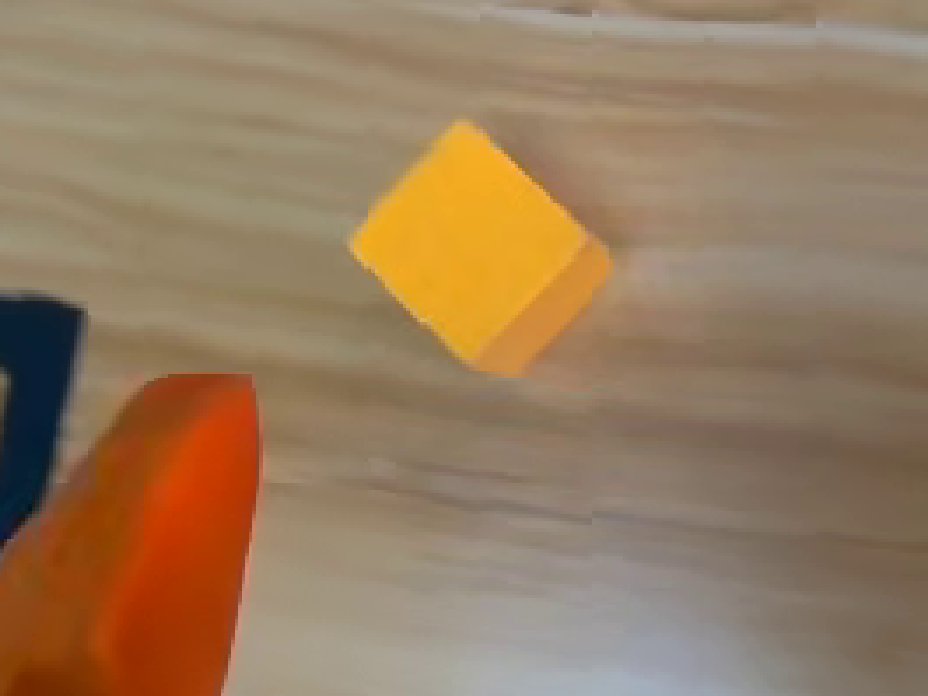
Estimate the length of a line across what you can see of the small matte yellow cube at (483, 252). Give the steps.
True span ≈ 3.8 cm
Edge pixels: (419, 321), (541, 191)
Span in pixels = sqrt((541 - 419)^2 + (321 - 191)^2) = 178 px
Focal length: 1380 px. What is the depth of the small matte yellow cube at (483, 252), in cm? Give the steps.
Depth = focal length * true span / span in pixels = 1380 * 3.8 / 178 = 29.5 cm
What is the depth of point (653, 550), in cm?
31.8
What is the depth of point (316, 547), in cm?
33.3
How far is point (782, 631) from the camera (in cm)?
31.0
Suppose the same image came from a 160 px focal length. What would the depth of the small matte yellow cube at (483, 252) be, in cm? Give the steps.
Depth = focal length * true span / span in pixels = 160 * 3.8 / 178 = 3.4 cm
